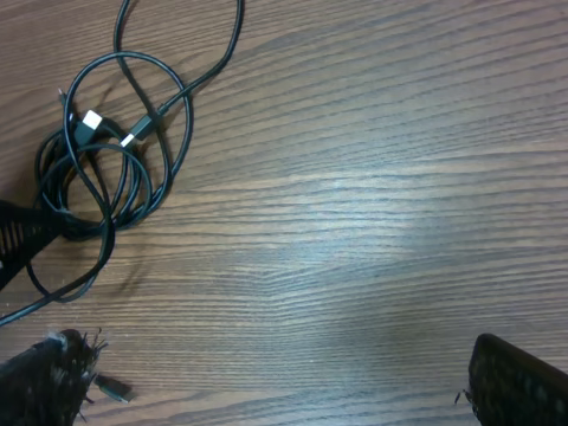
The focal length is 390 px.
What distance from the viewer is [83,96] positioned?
35.8 cm

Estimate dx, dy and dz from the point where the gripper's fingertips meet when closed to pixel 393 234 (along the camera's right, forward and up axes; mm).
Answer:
(80, 188, 18)

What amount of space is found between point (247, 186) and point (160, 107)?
103mm

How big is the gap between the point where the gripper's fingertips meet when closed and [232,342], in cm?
22.3

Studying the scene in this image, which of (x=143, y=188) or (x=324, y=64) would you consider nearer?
(x=324, y=64)

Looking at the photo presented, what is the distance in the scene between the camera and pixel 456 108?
0.280 m

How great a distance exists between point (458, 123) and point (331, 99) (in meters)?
0.096

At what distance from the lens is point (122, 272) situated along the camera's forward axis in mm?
332

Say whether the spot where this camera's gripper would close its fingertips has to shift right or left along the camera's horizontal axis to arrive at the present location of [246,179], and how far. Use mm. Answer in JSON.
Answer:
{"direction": "left", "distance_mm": 30}

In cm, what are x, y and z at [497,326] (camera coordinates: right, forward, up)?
(14.6, 26.1, -7.7)

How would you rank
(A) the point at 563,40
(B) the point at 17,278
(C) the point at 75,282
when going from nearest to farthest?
(A) the point at 563,40, (C) the point at 75,282, (B) the point at 17,278

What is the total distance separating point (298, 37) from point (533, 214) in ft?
0.728

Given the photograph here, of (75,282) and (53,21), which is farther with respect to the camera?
(53,21)

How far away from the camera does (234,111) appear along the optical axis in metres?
0.321

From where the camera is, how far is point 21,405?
70 mm

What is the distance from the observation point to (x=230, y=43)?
0.324 metres

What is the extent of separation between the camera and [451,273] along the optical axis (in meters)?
0.271

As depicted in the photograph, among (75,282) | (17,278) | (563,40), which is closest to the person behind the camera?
(563,40)

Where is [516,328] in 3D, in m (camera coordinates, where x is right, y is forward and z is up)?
(0.158, 0.258, -0.078)

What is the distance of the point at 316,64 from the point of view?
30.8 cm

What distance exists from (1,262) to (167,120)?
0.538ft

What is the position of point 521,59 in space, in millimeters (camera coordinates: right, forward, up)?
(171, 272, 110)

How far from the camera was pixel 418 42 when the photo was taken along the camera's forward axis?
0.953 ft

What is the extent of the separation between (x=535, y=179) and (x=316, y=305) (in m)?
0.179

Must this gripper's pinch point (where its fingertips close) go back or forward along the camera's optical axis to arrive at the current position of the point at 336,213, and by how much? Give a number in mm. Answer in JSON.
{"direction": "forward", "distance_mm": 199}

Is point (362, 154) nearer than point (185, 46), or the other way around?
point (362, 154)

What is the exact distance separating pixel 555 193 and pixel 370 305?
0.148 m
